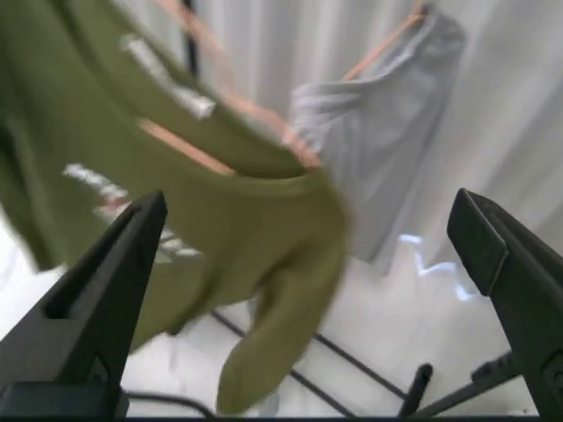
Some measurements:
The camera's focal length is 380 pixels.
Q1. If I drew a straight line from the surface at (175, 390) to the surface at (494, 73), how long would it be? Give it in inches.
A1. 47.8

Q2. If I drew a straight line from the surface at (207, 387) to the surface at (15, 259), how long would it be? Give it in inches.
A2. 31.6

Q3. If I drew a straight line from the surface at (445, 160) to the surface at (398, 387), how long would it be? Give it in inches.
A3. 27.9

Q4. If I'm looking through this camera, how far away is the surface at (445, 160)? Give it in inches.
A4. 44.6

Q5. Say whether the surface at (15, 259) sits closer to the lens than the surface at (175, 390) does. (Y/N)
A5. N

